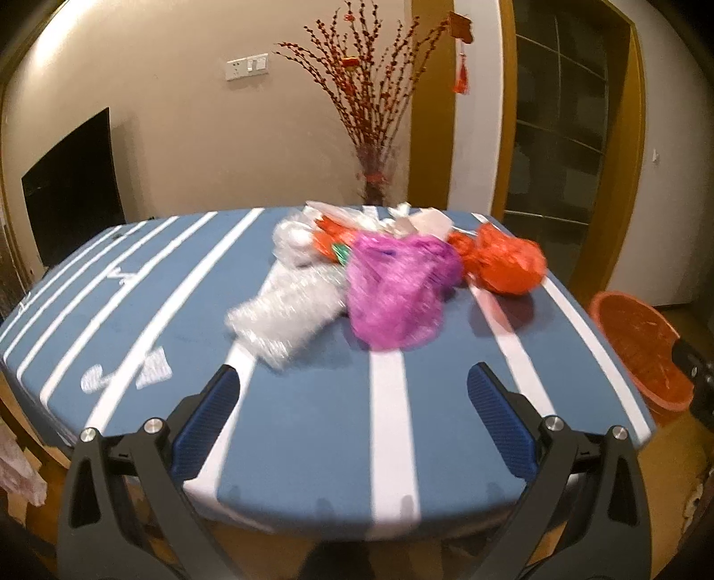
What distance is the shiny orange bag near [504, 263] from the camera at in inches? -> Close to 11.2 inches.
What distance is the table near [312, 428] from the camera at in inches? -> Close to 7.0 inches.
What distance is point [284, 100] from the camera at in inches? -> Close to 30.8 inches.
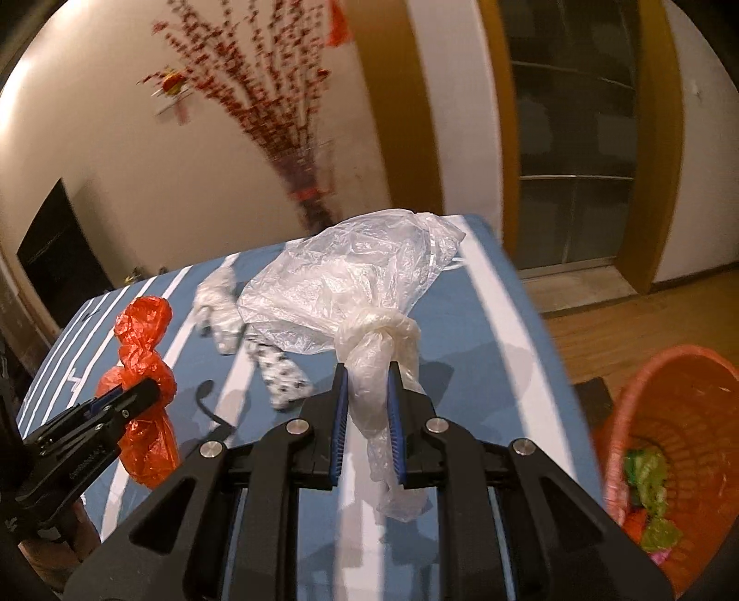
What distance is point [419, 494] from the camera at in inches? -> Close to 5.0 inches.
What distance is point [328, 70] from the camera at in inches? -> Close to 22.2 inches.
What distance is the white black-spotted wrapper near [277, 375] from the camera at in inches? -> Close to 9.2 inches.
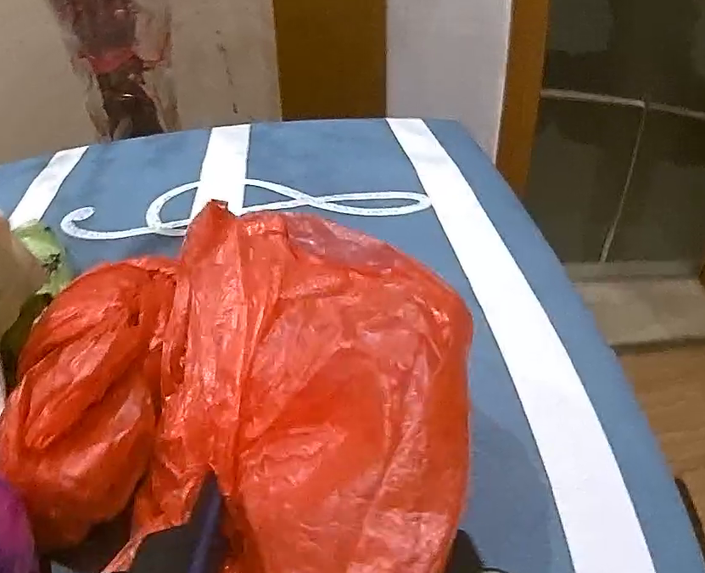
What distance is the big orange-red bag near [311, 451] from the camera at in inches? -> Close to 3.7 inches.
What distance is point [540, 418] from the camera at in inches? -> Close to 6.7 inches.
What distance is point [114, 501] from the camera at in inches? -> Close to 4.6 inches.
